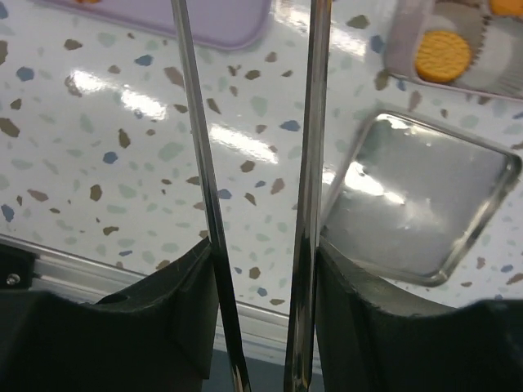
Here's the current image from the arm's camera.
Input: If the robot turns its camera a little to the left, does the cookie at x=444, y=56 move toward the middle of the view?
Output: no
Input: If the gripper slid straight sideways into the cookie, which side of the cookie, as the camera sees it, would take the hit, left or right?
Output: left
